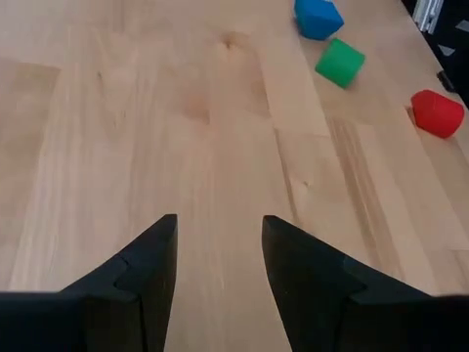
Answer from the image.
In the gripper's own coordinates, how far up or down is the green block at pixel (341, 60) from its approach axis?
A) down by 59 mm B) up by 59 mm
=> B) up by 59 mm
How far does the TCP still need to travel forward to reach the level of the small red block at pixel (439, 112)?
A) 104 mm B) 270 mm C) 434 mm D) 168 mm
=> D) 168 mm
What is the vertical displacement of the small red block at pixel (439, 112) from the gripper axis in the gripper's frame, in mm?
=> Up by 19 mm
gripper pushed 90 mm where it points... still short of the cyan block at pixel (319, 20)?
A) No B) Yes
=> B) Yes
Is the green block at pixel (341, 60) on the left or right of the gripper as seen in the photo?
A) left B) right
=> B) right
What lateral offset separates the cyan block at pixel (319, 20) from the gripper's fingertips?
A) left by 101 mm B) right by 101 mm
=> B) right by 101 mm
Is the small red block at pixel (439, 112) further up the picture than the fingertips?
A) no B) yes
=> B) yes
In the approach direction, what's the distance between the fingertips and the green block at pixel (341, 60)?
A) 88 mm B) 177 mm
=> B) 177 mm
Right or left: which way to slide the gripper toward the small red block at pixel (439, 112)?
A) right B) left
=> A) right
